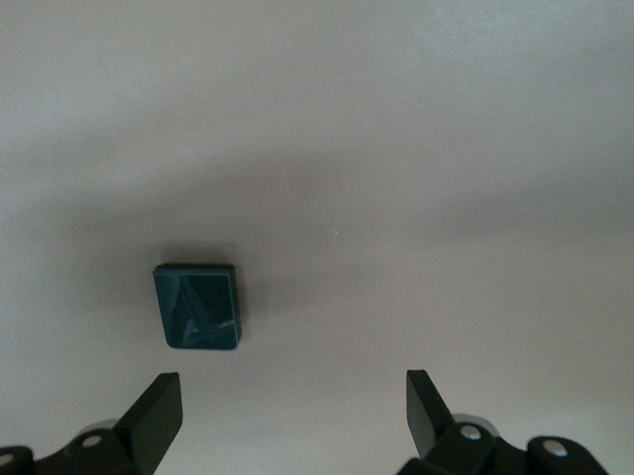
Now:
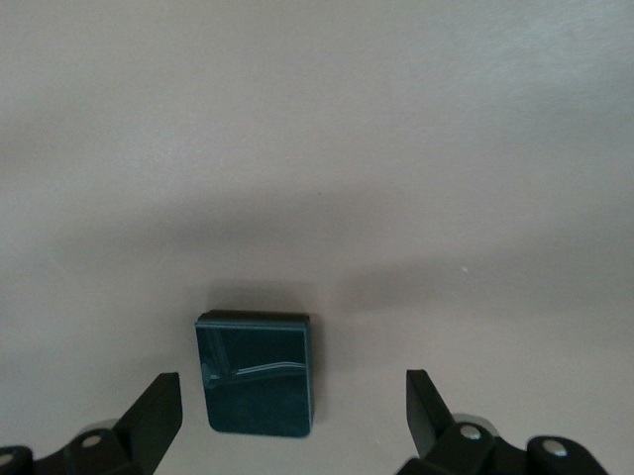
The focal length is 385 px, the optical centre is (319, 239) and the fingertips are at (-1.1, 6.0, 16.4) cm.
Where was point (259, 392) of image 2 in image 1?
[200, 319]
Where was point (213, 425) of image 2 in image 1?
[169, 343]
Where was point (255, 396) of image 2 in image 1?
[197, 321]
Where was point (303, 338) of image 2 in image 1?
[228, 281]
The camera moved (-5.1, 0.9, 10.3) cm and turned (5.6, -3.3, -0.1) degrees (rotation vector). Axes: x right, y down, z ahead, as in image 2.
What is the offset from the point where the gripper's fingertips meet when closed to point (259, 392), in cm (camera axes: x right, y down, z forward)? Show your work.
In image 1: (200, 319)
Lens distortion: small
Without the rotation = (200, 319) rotated by (-5.6, 3.3, 0.1) degrees = (221, 357)
Parallax in x = 221 − 259 = -38 px
Pixels from centre = 221 − 319 = -98 px
Depth = (focal length × move right − pixels from centre × move ahead) / parallax = (385 × (-5.1) − (-98) × 10.3) / (-38) = (-1963.5 − (-1009.4)) / (-38) = -954.1 / (-38) = 25.1 cm
Right of the camera = (x − centre x) × depth / focal length = (259 − 319) × 25.1 / 385 = -3.9 cm
Down from the camera = (y − centre y) × depth / focal length = (392 − 239) × 25.1 / 385 = 10.0 cm
From the fingertips = (right, down, depth) − fingertips = (-3.9, 10.0, 25.1) − (-1.1, 6.0, 16.4) = (-2.8, 4.0, 8.7) cm
Would closing now pinch that exact spot? no
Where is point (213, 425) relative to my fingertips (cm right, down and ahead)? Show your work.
In image 1: (169, 343)
Lens distortion: small
Without the rotation = (169, 343) rotated by (-5.6, 3.3, 0.1) degrees = (190, 382)
Parallax in y = 382 − 425 = -43 px
Pixels from centre = 382 − 239 = 143 px
Depth = (focal length × move down − pixels from centre × move ahead) / parallax = (385 × 0.9 − 143 × 10.3) / (-43) = (346.5 − 1472.9) / (-43) = -1126.4 / (-43) = 26.2 cm
Right of the camera = (x − centre x) × depth / focal length = (213 − 319) × 26.2 / 385 = -7.2 cm
Down from the camera = (y − centre y) × depth / focal length = (425 − 239) × 26.2 / 385 = 12.7 cm
From the fingertips = (right, down, depth) − fingertips = (-7.2, 12.7, 26.2) − (-1.1, 6.0, 16.4) = (-6.1, 6.7, 9.8) cm
Would closing now pinch that exact spot? no
